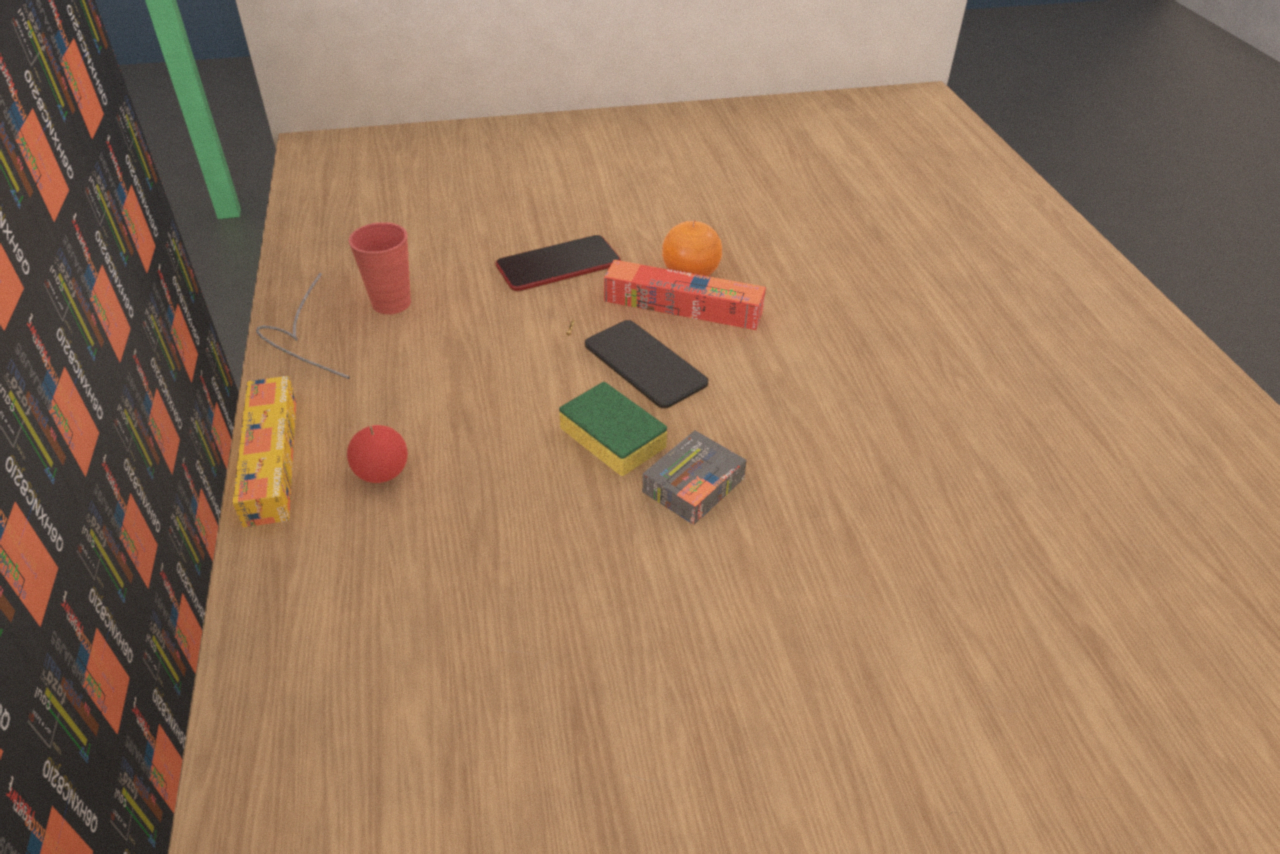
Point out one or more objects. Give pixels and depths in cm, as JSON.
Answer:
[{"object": "sponge", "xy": [613, 428], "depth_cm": 100.0}]

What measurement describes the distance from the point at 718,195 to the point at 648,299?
31.0 cm

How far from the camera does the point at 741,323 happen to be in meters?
1.177

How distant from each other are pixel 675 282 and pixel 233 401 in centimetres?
107.8

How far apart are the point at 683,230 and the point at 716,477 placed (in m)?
0.400

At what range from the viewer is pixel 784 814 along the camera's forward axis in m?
0.732

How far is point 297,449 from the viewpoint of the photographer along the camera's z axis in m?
1.017

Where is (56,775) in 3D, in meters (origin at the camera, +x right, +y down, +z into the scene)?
(-0.600, 0.358, 0.977)

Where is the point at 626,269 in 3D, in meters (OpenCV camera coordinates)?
(-0.017, -0.200, 1.206)

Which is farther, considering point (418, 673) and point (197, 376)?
point (197, 376)

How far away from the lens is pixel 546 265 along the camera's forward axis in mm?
1264

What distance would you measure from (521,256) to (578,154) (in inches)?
12.32

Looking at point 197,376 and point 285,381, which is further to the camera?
point 197,376

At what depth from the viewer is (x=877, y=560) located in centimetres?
91.5

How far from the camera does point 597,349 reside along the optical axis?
113.4cm

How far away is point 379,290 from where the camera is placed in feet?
3.819

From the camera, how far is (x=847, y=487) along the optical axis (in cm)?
98.5

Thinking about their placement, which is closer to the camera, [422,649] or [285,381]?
[422,649]
